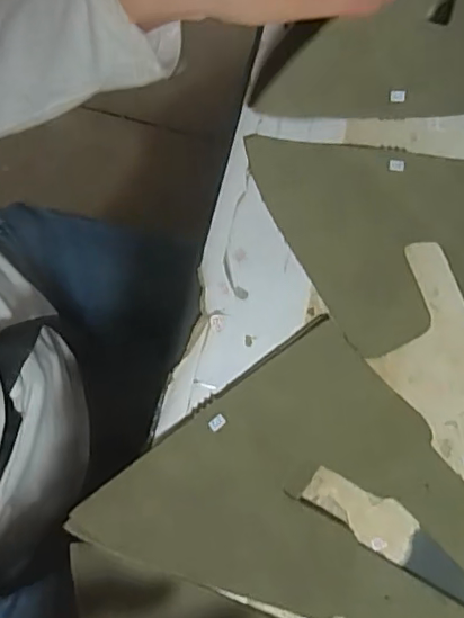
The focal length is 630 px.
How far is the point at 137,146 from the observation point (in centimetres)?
124.6

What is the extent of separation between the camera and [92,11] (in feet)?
0.859

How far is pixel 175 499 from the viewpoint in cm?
30.4

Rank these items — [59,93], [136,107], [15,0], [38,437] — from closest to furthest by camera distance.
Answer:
[15,0], [59,93], [38,437], [136,107]

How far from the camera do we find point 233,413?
0.312 m

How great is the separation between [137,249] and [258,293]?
219 millimetres

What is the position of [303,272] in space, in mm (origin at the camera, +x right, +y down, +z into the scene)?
(35, -20, 325)

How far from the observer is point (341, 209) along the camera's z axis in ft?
1.093

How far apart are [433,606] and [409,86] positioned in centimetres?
25.6

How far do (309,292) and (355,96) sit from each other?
0.108 m

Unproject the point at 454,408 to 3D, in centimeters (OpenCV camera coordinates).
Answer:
(10.8, 4.7, 32.7)

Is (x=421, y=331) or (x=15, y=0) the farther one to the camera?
(x=421, y=331)

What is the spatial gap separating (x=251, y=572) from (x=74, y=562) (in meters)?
0.083

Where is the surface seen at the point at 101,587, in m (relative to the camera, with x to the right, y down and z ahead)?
(-0.062, 0.129, 0.301)

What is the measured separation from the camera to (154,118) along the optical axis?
4.096ft

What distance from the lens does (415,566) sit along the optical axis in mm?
316

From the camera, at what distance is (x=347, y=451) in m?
0.317

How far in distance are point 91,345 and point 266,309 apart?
0.665 feet

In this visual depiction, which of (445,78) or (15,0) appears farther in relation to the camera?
(445,78)

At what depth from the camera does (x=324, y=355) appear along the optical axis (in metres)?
0.321

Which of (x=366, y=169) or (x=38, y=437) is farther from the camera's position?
(x=38, y=437)

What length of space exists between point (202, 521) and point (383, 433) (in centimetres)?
9.7

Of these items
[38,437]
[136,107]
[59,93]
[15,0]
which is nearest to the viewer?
[15,0]
